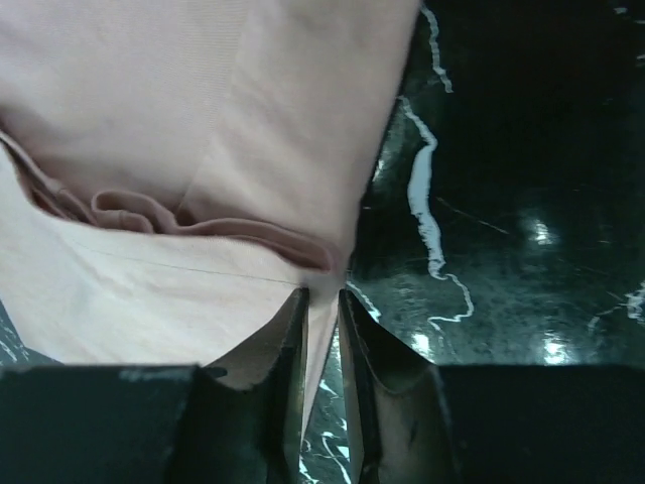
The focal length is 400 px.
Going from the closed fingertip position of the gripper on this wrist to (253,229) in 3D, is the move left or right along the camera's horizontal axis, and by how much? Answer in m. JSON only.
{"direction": "left", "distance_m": 0.024}

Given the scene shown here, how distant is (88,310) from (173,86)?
0.549 feet

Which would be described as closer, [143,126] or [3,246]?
[143,126]

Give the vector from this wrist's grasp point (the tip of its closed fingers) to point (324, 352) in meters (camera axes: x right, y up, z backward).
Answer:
(0.001, -0.031, -0.037)

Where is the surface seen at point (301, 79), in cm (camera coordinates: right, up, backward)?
(-0.7, 4.5, -10.7)

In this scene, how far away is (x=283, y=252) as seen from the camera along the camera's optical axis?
143 mm

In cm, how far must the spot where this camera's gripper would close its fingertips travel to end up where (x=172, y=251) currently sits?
6.1

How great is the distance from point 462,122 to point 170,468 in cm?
10.5

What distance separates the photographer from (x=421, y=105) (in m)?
0.109

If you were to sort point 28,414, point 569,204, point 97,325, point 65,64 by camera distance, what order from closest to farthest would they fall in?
point 28,414, point 569,204, point 65,64, point 97,325

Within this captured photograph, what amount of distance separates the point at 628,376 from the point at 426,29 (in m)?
0.092

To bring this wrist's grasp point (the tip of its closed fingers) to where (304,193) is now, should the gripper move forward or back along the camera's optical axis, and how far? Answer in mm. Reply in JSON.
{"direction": "back", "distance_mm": 20}

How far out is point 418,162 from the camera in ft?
0.391

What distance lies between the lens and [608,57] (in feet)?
0.288

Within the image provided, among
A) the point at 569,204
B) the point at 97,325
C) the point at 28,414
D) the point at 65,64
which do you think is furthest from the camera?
the point at 97,325

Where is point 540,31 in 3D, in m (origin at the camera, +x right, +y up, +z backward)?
(0.049, 0.049, -0.090)

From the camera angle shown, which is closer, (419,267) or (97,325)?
(419,267)

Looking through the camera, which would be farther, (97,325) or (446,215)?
(97,325)

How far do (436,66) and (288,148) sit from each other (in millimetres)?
48

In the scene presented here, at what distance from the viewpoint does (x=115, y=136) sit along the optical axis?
0.145 m

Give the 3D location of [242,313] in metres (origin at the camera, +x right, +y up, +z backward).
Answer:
(-0.037, -0.029, -0.174)

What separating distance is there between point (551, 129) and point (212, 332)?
16.1 cm

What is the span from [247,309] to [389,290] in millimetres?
62

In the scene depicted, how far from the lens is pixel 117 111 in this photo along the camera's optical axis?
138 millimetres

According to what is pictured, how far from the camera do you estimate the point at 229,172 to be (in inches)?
5.27

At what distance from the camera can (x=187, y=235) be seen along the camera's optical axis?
0.148 m

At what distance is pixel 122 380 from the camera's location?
0.111ft
